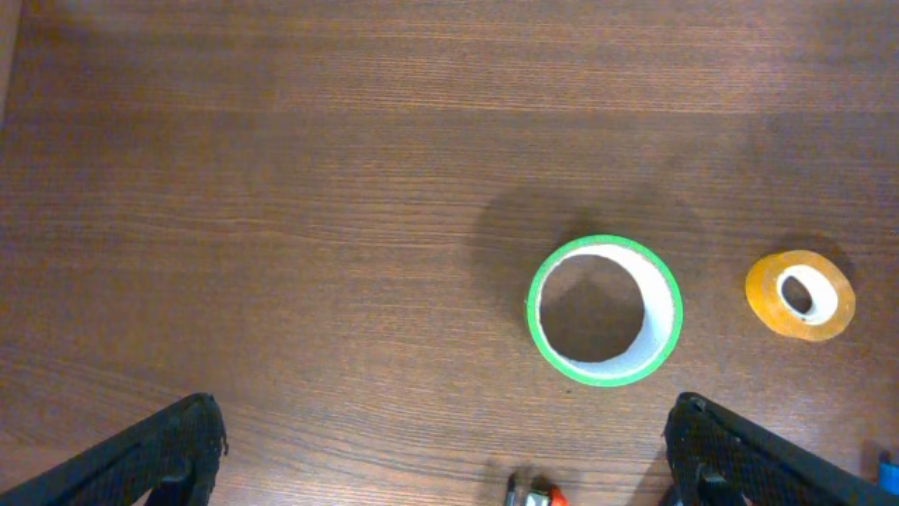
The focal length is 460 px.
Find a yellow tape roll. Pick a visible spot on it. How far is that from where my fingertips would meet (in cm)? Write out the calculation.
Where the fingertips would meet: at (445, 415), depth ≈ 9.5 cm
Yellow tape roll: at (812, 325), depth ≈ 28.3 cm
Ahead = object depth − fingertip depth = 28.3 − 9.5 = 18.8 cm
Right of the fingertips ≈ 22.8 cm
Down from the fingertips ≈ 1.1 cm
Total distance = √(ahead² + right² + down²) = √(18.8² + 22.8² + 1.1²) = 29.6 cm
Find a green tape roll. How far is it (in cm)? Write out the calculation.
Position in the image: (632, 366)
Edges: (527, 310), (681, 310)
Span in the image = 681 − 527 = 154 px
Physical span ≈ 8.9 cm
Depth = focal length × physical span / span in the image = 460 × 8.9 / 154 = 26.6 cm
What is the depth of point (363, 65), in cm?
36.1
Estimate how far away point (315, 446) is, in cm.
33.3
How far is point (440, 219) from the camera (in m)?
0.340
